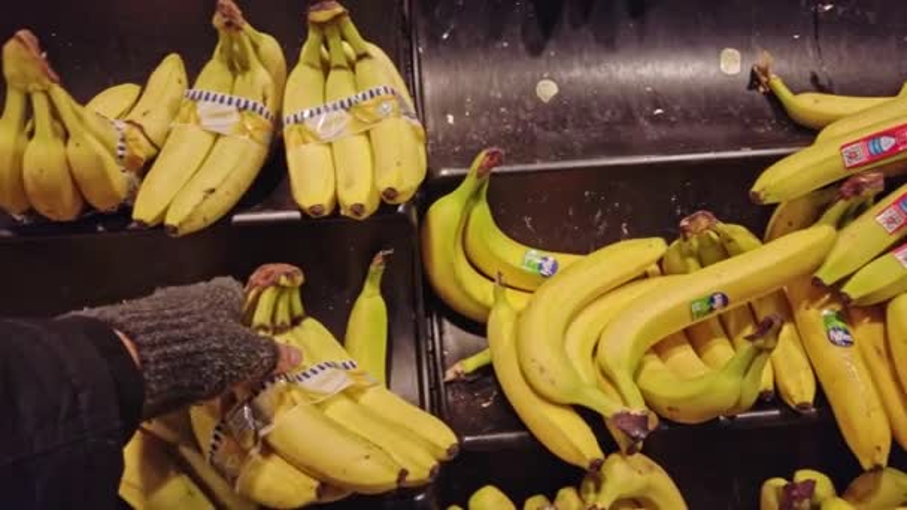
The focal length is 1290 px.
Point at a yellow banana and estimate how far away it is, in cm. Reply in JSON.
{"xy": [703, 300], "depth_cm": 98.1}
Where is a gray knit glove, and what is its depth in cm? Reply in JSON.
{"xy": [190, 342], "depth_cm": 83.3}
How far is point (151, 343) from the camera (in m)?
0.815
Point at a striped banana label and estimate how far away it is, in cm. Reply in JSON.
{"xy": [351, 115], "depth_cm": 99.6}
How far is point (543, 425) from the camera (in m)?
0.977
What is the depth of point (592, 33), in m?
1.226
